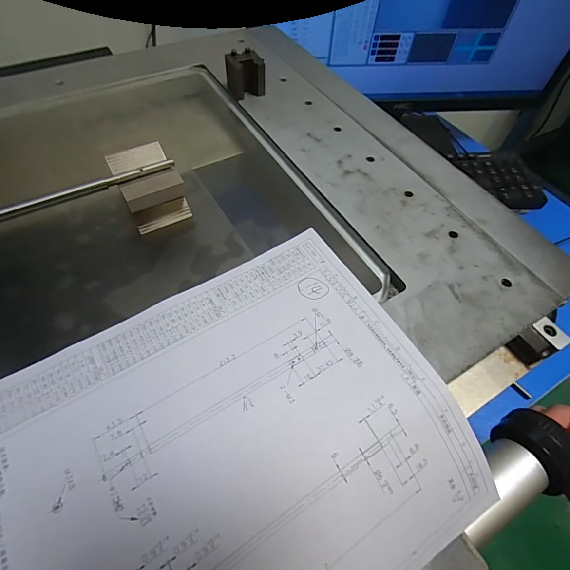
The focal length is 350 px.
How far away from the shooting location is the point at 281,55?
0.399 metres

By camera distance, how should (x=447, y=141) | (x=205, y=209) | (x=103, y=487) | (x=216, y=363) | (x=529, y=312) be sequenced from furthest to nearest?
(x=447, y=141) > (x=205, y=209) > (x=529, y=312) > (x=216, y=363) > (x=103, y=487)

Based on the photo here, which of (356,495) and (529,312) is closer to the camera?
(356,495)

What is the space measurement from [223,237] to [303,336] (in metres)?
0.094

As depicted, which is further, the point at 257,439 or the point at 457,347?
the point at 457,347

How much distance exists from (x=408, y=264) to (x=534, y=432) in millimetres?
136

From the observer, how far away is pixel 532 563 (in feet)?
2.455

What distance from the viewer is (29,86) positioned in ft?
1.121

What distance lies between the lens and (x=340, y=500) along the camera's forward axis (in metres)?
0.174

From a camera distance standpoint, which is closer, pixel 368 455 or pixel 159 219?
pixel 368 455

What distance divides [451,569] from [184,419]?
16.4 cm

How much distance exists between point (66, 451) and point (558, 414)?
0.334m

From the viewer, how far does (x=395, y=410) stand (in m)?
0.192

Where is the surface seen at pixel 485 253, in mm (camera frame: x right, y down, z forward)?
(145, -23, 255)

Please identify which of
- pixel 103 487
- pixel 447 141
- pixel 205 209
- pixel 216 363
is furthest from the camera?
pixel 447 141

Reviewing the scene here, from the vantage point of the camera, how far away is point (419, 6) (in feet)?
1.530

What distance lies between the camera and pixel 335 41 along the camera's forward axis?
493mm

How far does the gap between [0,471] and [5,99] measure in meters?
0.340

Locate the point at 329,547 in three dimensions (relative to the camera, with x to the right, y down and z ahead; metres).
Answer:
(0.021, 0.126, 0.169)

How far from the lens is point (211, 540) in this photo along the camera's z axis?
158mm

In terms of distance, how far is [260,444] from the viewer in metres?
0.178

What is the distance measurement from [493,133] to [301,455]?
1.493 meters

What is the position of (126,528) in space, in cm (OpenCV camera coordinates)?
(-7.0, 10.8, 15.6)
